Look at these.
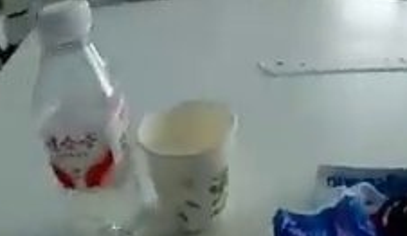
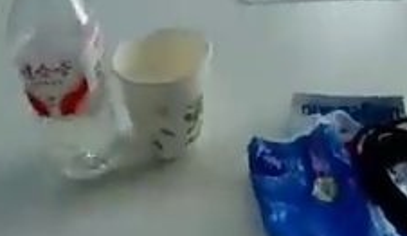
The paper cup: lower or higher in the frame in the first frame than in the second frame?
lower
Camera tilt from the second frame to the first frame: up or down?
up
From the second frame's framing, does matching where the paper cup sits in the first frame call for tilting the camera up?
yes
